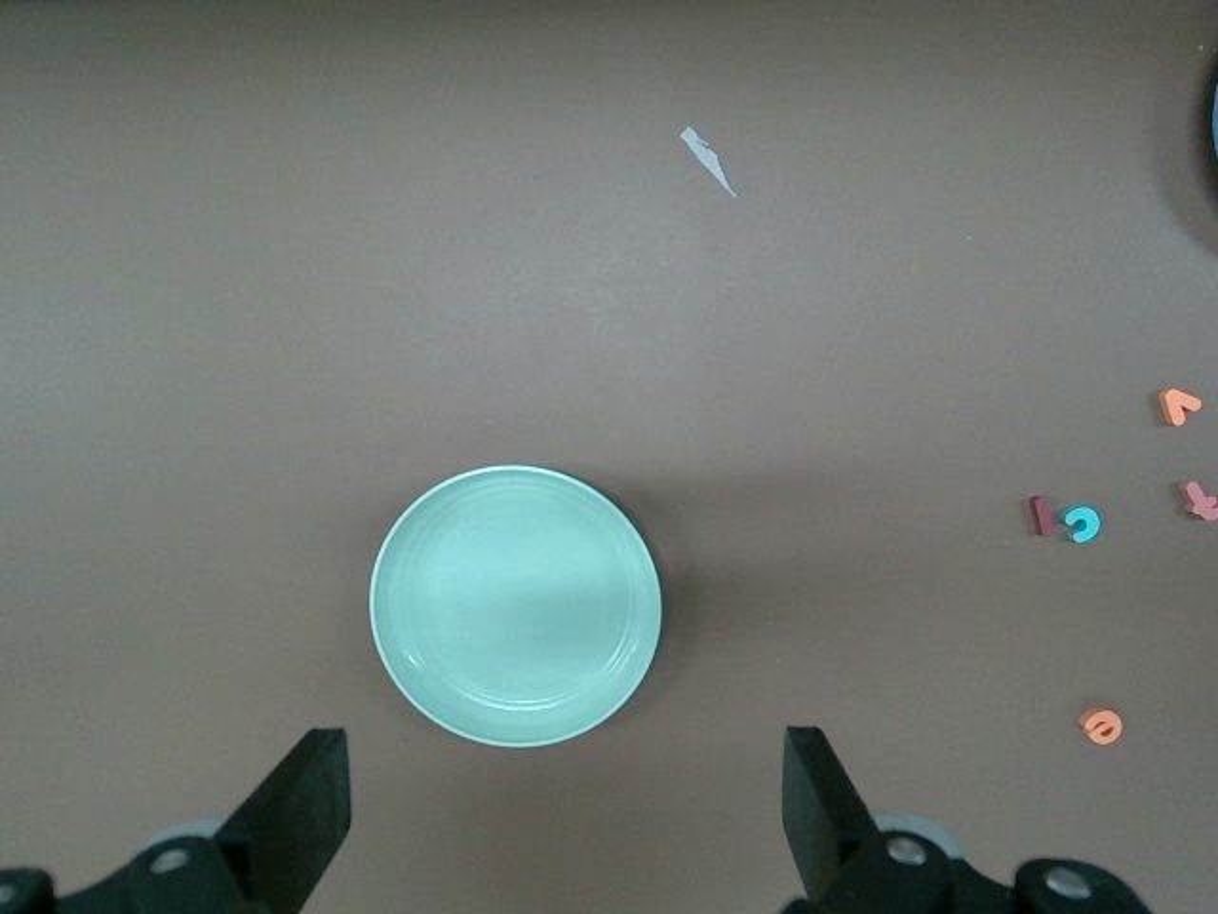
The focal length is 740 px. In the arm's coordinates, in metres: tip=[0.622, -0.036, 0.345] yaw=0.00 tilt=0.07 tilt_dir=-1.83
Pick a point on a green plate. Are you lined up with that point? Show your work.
Green plate: at (516, 606)
Going straight down, the gripper lands at: (609, 477)
Gap right in the picture ~ -0.066 m
Gap up in the picture ~ -0.089 m
Picture right, in the arm's axes = (cos(yaw), sin(yaw)) = (cos(0.00), sin(0.00)) = (1.000, 0.000)
Picture up, in the arm's axes = (-sin(yaw), cos(yaw)) = (0.000, 1.000)
Move = gap right * picture right + gap up * picture up = -0.066 * (1.000, 0.000) + (-0.089) * (0.000, 1.000) = (-0.066, -0.089) m
New position = tip + move = (0.622, -0.036) + (-0.066, -0.089) = (0.556, -0.125) m
Distance to move = sqrt((-0.066)**2 + (-0.089)**2) = 0.111 m
Lined up (within 0.02 m)? 0.111 >= 0.02, so no
